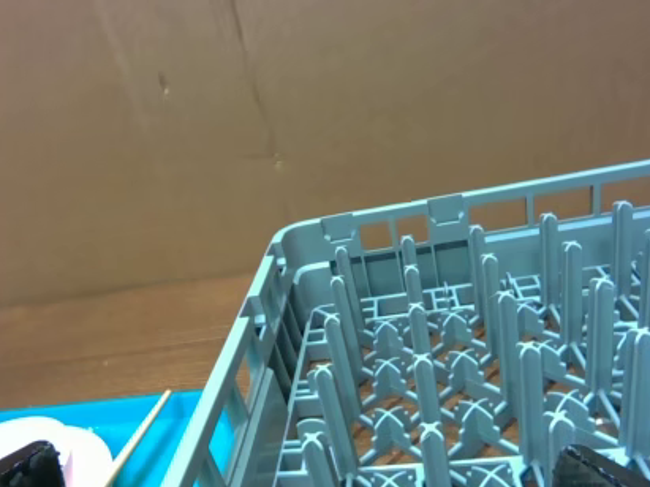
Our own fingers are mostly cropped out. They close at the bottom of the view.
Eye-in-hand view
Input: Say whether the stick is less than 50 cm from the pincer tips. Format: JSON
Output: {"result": true}
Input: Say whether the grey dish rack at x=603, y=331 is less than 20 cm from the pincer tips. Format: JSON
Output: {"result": false}
